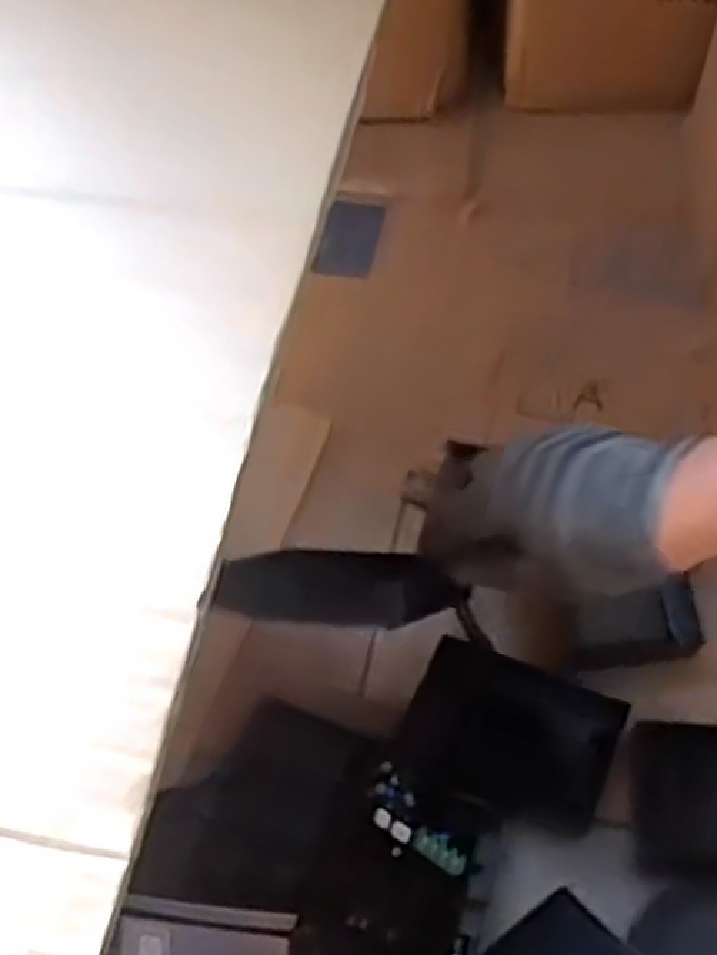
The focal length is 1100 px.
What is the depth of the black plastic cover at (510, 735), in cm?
68.1
